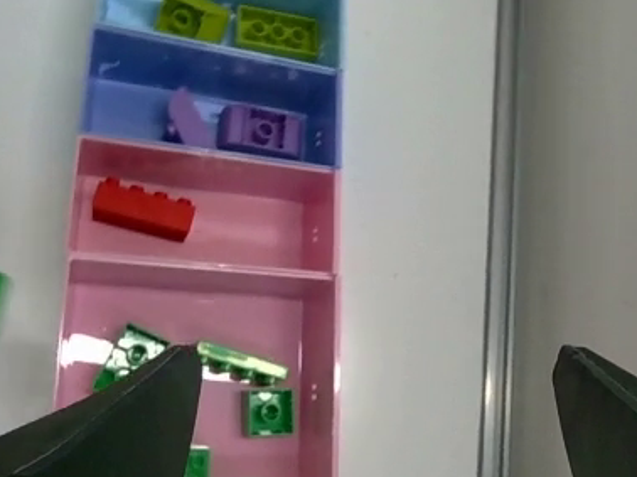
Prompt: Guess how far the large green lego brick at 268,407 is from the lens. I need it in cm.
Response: 45.9 cm

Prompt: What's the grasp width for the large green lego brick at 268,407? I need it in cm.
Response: 3.4 cm

